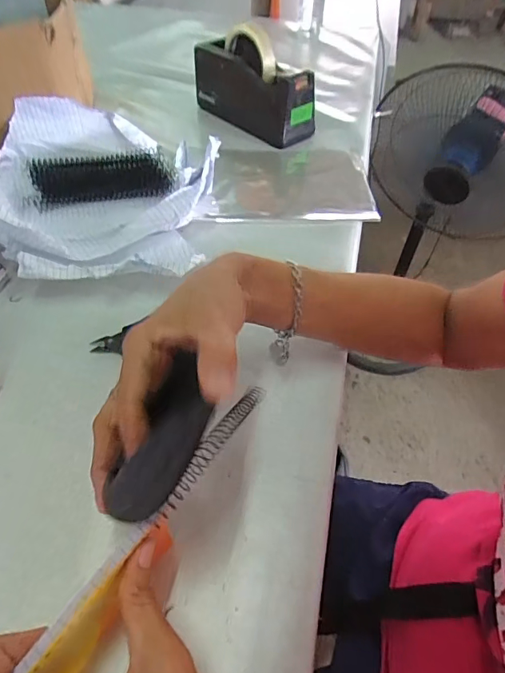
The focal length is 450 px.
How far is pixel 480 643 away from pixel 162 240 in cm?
45.3

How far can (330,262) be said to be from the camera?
554 mm

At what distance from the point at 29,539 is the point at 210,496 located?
0.127 m

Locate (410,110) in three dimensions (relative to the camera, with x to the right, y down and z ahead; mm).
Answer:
(295, -422, 833)

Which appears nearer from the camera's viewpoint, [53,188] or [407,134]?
[53,188]

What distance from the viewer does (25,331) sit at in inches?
16.29

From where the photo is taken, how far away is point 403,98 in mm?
849

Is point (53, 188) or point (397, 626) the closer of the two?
point (397, 626)

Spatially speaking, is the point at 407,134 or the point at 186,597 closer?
the point at 186,597

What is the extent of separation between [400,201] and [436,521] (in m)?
0.876

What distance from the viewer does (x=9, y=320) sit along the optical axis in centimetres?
42.5

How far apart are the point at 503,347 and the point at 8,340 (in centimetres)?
42.4

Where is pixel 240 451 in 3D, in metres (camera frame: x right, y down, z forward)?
(-0.009, 0.088, 0.343)

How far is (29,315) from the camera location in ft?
1.410

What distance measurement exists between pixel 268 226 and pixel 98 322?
233 millimetres

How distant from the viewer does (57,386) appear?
14.89 inches

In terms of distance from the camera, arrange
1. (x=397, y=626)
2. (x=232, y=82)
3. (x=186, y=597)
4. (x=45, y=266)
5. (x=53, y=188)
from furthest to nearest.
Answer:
(x=232, y=82) → (x=53, y=188) → (x=45, y=266) → (x=397, y=626) → (x=186, y=597)

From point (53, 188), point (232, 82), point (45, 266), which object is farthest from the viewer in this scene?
point (232, 82)

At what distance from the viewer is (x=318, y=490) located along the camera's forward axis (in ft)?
1.088

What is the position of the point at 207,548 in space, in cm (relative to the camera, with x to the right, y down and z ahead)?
(-3.0, 14.2, 29.8)

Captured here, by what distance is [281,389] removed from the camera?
37.5cm

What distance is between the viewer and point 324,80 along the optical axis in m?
0.817

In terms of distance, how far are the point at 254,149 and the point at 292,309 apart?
39.4 cm
